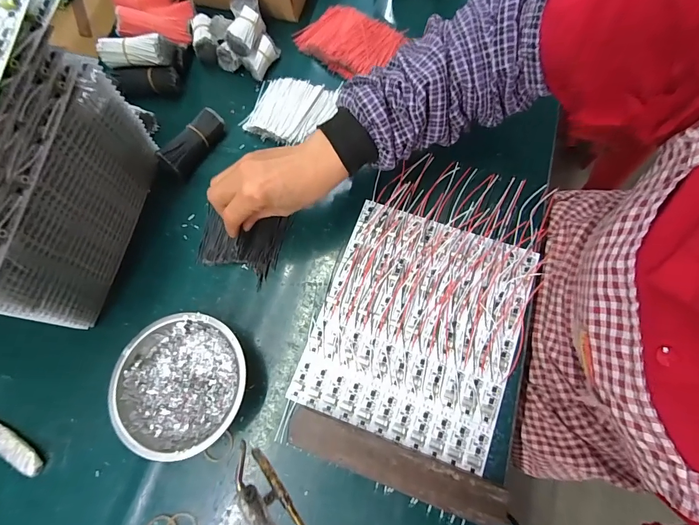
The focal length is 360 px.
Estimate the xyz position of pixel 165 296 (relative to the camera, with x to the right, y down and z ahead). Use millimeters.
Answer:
(-209, 38, 406)

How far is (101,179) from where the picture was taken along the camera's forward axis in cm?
37.0

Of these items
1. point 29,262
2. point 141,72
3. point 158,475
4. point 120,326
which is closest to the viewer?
point 29,262

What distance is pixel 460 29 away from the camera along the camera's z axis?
12.42 inches

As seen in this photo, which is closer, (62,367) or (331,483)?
(331,483)

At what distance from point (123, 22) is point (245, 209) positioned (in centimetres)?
36.2

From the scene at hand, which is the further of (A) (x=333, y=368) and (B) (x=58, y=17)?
(B) (x=58, y=17)

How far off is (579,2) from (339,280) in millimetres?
303

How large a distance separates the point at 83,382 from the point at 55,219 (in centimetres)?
17.4

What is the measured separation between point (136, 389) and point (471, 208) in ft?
1.285

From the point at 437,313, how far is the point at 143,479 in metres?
0.332

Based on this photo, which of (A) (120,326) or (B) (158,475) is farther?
(A) (120,326)

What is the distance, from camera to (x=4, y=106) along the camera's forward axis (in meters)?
0.264

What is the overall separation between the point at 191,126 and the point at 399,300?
12.81 inches

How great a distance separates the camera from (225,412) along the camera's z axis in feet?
1.117

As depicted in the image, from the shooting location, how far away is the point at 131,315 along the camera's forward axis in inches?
15.70

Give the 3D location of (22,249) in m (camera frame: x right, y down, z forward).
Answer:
(-0.277, -0.011, 0.303)

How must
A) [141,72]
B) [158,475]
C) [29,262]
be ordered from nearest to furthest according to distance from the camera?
[29,262]
[158,475]
[141,72]

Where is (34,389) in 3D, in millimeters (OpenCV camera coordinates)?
(-328, 133, 374)

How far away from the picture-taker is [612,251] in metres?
0.260

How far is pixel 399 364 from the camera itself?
363mm

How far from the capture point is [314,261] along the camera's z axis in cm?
40.7

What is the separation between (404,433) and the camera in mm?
344
